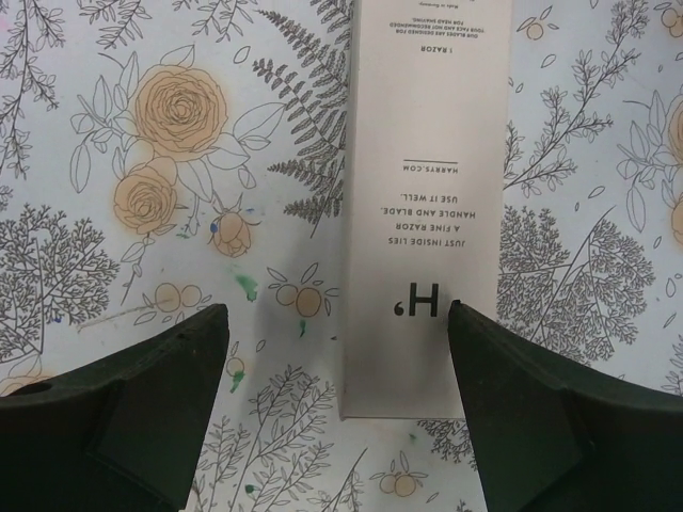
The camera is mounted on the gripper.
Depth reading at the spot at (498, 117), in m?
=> 0.150
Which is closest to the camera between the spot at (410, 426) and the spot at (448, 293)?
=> spot at (448, 293)
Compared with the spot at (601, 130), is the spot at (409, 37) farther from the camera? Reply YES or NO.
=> NO
